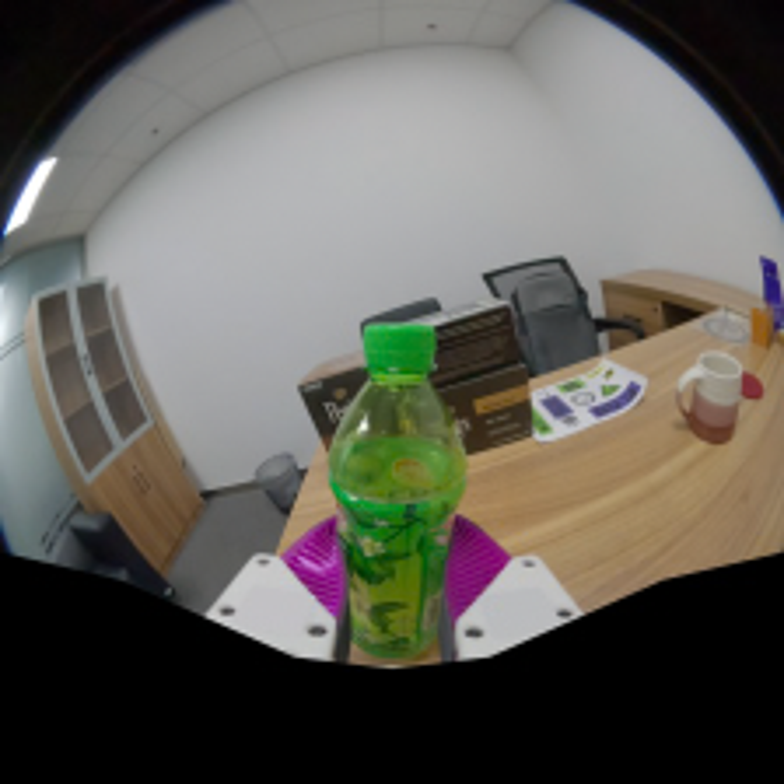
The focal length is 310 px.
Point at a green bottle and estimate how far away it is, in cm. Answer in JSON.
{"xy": [397, 456], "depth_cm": 8.8}
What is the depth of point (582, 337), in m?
0.97
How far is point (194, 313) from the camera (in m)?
1.52
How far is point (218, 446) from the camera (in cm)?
184.6
